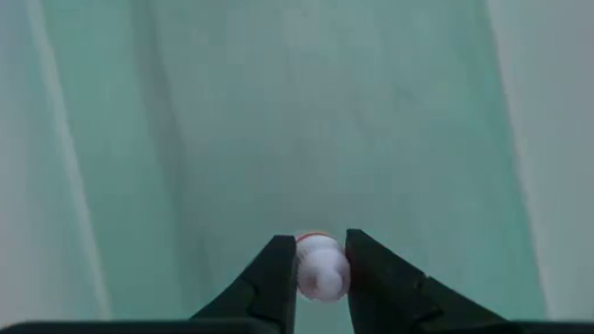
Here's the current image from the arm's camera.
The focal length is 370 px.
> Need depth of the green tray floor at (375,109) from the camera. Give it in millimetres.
131
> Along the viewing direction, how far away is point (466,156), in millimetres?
133
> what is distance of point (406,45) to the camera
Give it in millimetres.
132
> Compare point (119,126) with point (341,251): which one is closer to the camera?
point (341,251)
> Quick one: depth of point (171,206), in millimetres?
127
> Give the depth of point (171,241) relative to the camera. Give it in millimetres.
127
